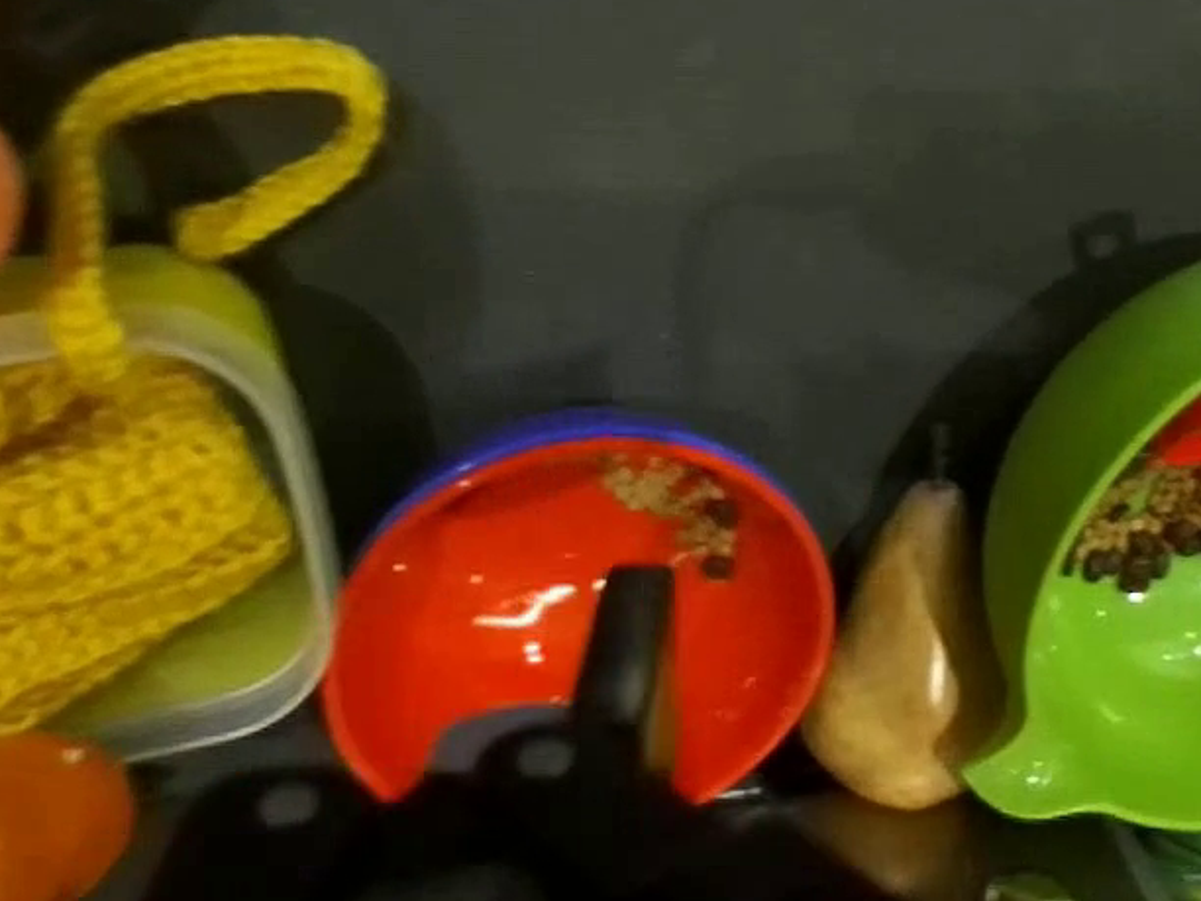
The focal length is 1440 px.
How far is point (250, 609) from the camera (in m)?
0.358
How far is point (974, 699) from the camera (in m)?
0.432
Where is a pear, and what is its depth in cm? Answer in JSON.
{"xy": [901, 715], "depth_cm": 43.4}
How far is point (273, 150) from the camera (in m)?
0.349
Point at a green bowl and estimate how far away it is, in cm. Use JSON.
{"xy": [1198, 686], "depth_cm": 48.5}
